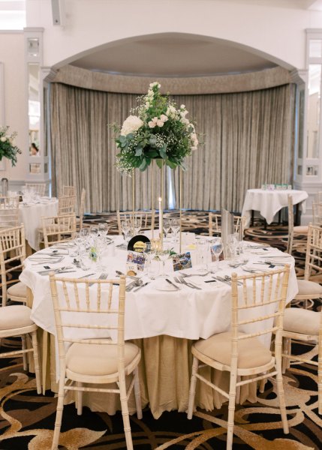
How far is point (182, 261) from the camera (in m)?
3.402
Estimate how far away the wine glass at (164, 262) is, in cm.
324.1
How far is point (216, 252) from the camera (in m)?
3.400
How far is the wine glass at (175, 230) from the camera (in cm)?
409.4
